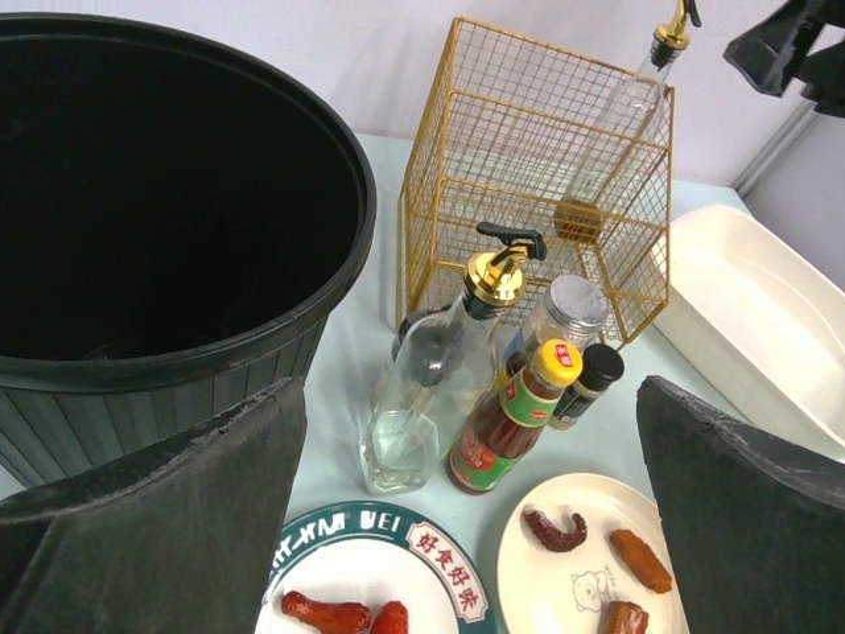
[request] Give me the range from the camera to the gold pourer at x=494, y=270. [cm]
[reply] 31 cm
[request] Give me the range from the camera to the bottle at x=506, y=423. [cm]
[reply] 43 cm
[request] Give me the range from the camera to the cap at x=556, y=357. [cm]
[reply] 39 cm
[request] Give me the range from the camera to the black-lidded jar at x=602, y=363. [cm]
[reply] 52 cm
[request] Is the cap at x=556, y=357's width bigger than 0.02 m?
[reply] yes
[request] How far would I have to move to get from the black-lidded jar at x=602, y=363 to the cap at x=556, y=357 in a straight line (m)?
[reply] 0.15 m
